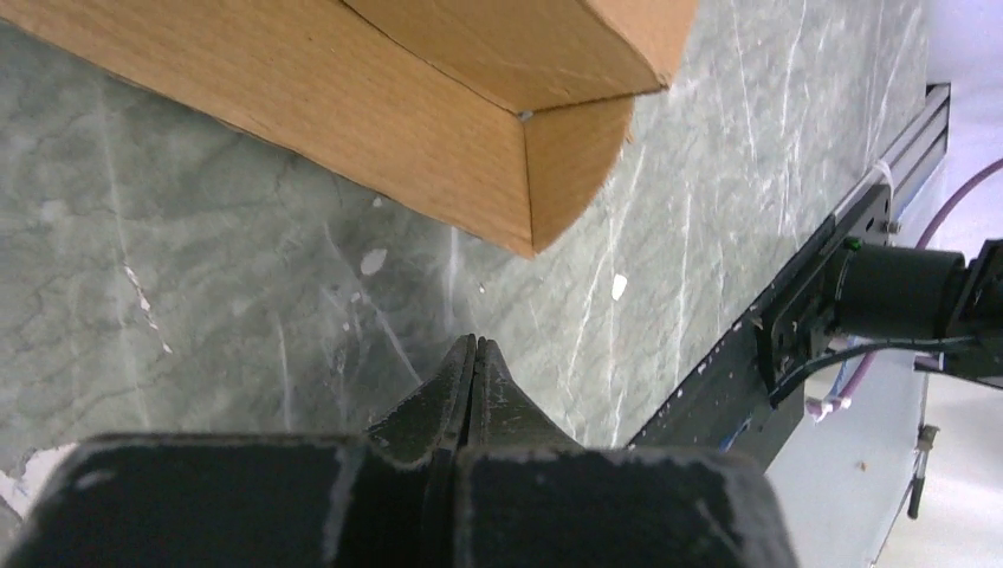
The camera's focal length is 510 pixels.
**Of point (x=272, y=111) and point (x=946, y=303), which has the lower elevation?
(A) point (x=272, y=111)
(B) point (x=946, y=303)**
A

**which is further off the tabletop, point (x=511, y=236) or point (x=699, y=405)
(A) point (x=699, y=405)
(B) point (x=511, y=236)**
B

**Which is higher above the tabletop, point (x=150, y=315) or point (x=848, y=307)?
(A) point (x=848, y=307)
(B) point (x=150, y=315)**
A

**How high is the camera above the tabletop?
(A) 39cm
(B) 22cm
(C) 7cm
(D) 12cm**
D

